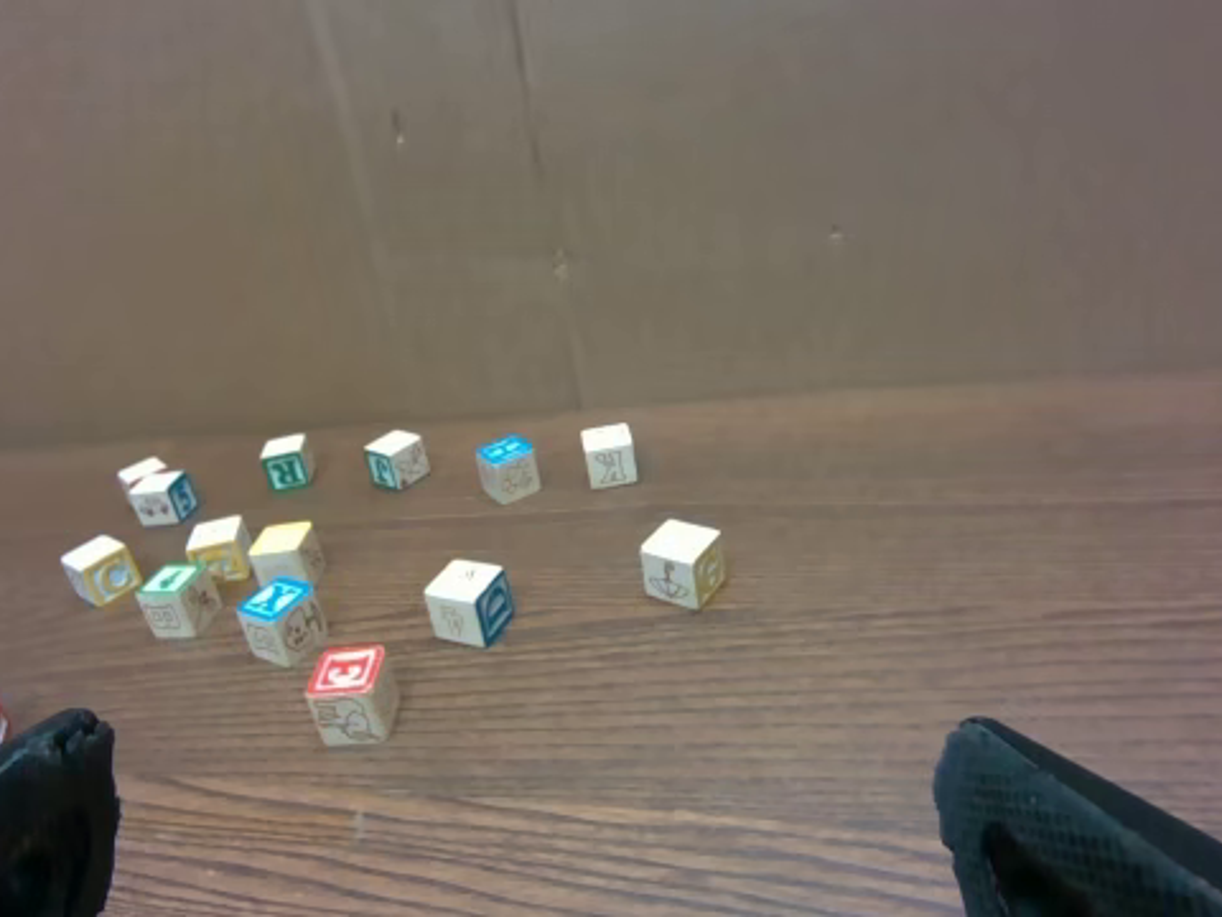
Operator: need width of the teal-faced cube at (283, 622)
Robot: Best guess: 4.1 centimetres.
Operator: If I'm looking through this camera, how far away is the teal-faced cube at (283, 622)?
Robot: Somewhere near 41.1 centimetres.
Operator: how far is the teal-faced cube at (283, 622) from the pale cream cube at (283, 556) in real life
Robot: ~6.7 centimetres
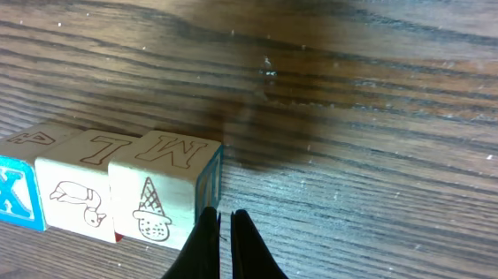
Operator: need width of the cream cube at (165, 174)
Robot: Best guess: 4.1 centimetres.
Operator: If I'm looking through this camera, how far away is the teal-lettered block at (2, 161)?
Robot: Somewhere near 10.4 centimetres.
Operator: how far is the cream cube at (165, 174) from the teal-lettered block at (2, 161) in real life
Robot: ~6.5 centimetres
